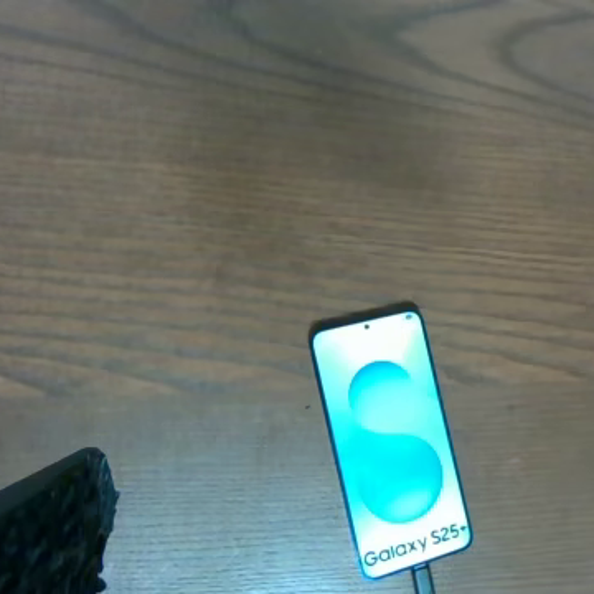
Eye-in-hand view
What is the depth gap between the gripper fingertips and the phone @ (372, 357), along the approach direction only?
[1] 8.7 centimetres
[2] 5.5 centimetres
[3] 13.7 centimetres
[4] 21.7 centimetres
[4]

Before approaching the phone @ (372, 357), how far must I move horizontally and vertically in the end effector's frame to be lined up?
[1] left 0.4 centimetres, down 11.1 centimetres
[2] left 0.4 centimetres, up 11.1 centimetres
[1]

